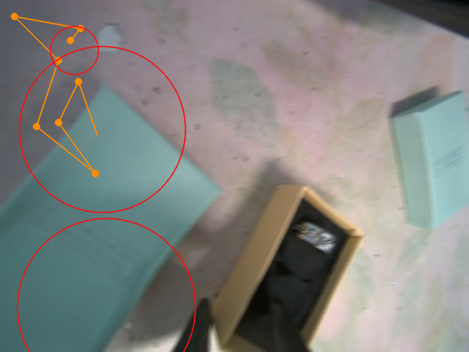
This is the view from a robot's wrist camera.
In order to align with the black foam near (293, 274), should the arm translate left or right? Right
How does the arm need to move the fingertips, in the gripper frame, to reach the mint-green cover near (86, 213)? Left: 0.050 metres, then up: 0.052 metres, then back: 0.008 metres
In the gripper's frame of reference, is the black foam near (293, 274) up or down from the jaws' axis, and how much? Up: 0.007 metres
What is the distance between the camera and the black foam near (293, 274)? 0.099 metres
